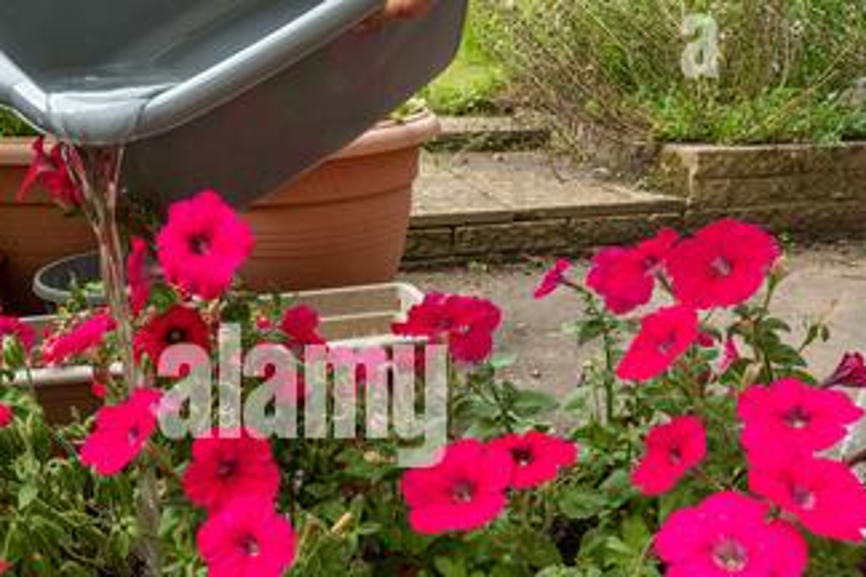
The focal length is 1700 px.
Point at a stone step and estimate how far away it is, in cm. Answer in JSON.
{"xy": [525, 209], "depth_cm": 297.1}
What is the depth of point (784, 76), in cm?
318.5
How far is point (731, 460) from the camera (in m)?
1.461
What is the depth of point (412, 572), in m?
1.512
